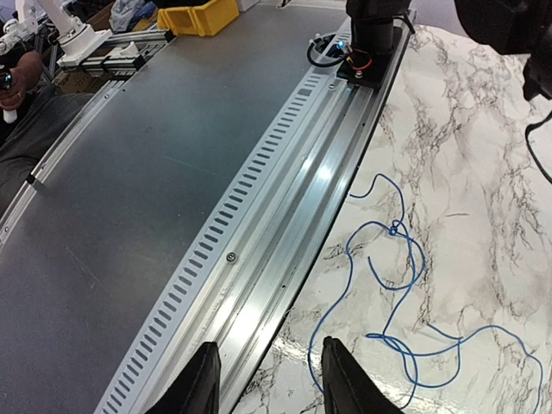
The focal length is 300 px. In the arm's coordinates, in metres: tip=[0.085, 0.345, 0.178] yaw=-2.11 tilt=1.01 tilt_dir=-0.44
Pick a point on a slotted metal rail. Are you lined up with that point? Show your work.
Slotted metal rail: at (285, 224)
Going straight down, the gripper lands at: (302, 363)
Gap right in the picture ≈ -0.009 m
Gap up in the picture ≈ 0.140 m
Picture right, in the arm's axes = (cos(yaw), sin(yaw)) = (cos(-2.11), sin(-2.11)) = (-0.513, -0.858)
Picture up, in the arm's axes = (-sin(yaw), cos(yaw)) = (0.858, -0.513)
Move = gap right · picture right + gap up · picture up = -0.009 · (-0.513, -0.858) + 0.140 · (0.858, -0.513) = (0.125, -0.064) m
Target = tip + move = (0.085, 0.345) + (0.125, -0.064) = (0.210, 0.281) m
Distance to move = √(0.125² + (-0.064)²) = 0.140 m
Lined up (within 0.02 m)? 0.140 ≥ 0.02, so no
